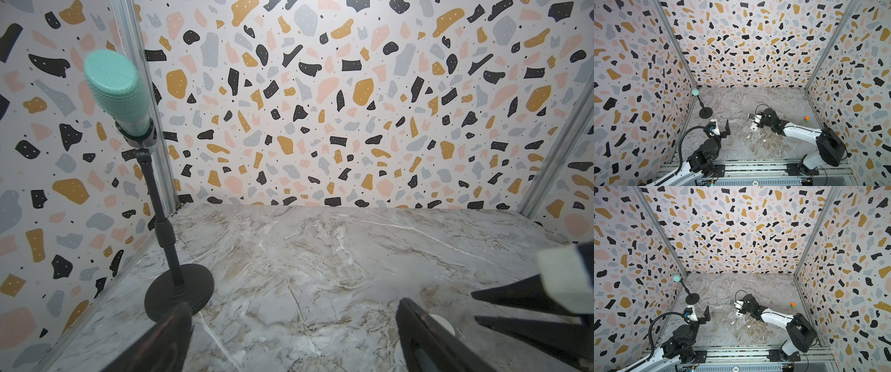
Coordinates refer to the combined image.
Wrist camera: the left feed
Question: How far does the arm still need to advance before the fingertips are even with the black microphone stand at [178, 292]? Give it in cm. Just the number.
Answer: 19.9

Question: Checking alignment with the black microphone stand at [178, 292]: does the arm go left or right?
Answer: left

